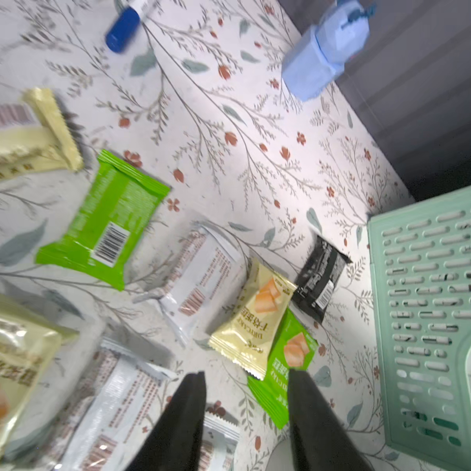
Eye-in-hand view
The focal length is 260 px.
Question: From the camera's perspective, is 'to the left of the pale yellow cookie packet near (241, 339)' a wrong description of where the black packet near (320, 272) is?
[a] no
[b] yes
Answer: b

Question: Two claims: the pale yellow cookie packet near (241, 339) is to the left of the black packet near (320, 272), or the pale yellow cookie packet near (241, 339) is to the right of the black packet near (320, 272), from the camera's view. Which direction appears in the true claim: right or left?
[a] right
[b] left
Answer: b

